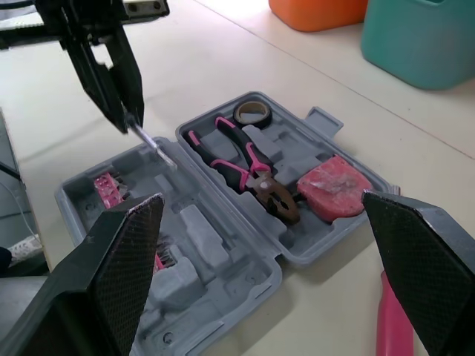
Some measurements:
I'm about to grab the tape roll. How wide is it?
0.043 m.
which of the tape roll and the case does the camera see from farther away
The tape roll.
